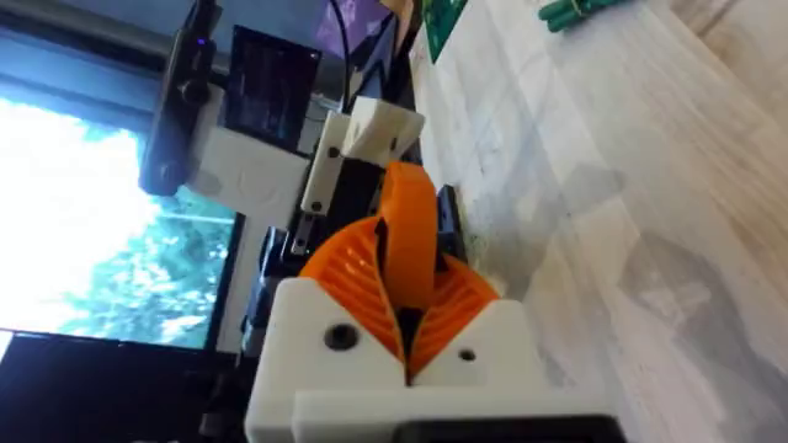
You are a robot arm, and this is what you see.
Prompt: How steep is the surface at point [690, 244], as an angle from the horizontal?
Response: 0 deg

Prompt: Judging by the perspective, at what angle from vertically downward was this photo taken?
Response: 72 deg

